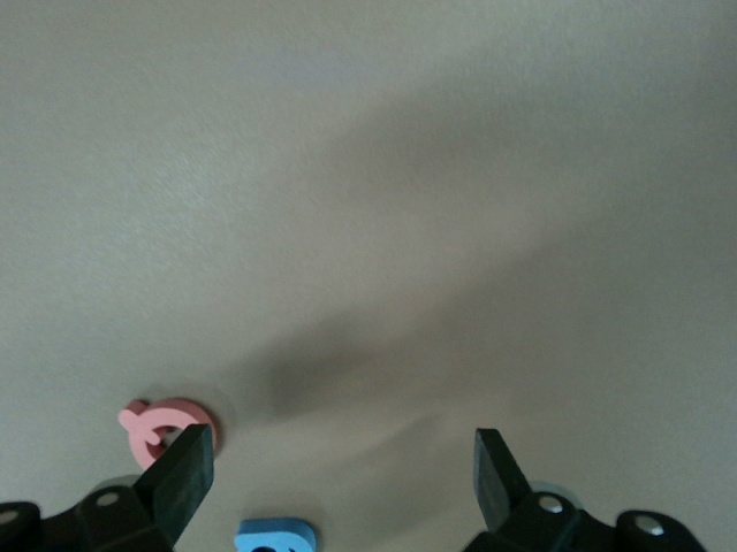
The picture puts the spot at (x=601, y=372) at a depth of 17.5 centimetres.
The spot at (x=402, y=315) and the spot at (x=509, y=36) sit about 10.2 centimetres from each other.
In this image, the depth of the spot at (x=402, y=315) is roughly 16.9 centimetres.
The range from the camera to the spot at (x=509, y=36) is 14.6 centimetres.
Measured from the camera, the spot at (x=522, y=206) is 15.9 centimetres away.
